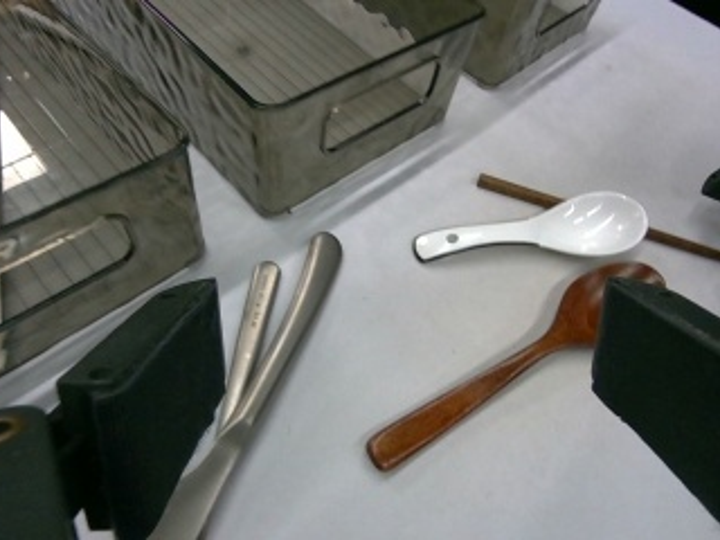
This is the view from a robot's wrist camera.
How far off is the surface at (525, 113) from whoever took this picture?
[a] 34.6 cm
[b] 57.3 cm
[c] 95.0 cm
[a]
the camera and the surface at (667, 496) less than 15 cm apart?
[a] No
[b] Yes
[a]
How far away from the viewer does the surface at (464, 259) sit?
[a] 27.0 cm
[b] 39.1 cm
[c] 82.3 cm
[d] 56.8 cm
[a]
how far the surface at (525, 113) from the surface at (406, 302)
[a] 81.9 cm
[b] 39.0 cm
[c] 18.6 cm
[c]
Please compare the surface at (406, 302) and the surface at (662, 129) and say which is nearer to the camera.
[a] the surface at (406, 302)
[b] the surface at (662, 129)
[a]
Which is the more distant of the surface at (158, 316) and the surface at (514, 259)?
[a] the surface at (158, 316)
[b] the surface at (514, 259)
[b]
